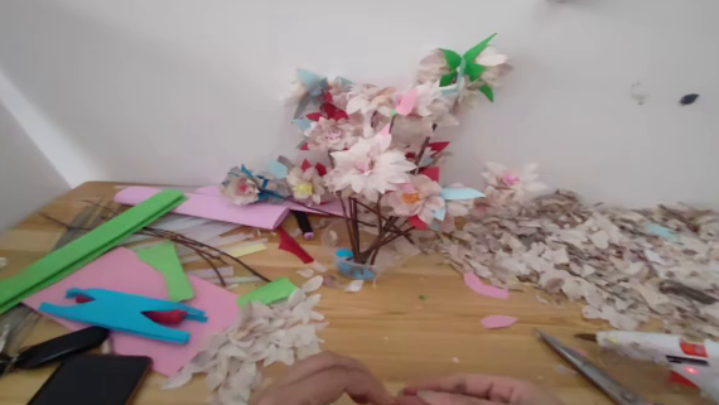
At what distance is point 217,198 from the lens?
0.58m

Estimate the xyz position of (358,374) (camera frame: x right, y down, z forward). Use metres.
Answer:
(0.000, 0.135, 0.259)

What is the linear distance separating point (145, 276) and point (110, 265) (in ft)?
0.17

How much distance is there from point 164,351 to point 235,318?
0.07 metres

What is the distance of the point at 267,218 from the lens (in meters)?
0.57

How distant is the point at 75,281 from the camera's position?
460mm

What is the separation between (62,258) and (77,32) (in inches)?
15.62

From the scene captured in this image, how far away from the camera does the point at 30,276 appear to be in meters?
0.45

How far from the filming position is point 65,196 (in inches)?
24.18

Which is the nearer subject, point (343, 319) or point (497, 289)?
point (343, 319)

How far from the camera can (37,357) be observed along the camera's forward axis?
1.264 feet

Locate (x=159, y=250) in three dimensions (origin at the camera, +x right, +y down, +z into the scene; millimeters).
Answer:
(-242, 74, 507)

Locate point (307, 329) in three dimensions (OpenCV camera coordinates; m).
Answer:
(-0.052, 0.166, 0.430)

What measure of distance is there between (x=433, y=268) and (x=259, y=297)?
21.2 cm

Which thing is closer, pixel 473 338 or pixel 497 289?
pixel 473 338

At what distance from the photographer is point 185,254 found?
1.653ft

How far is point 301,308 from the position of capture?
0.45m

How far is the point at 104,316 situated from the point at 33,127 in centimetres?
39.9

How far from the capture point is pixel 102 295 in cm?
43.0

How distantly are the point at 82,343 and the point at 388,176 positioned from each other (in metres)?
0.35
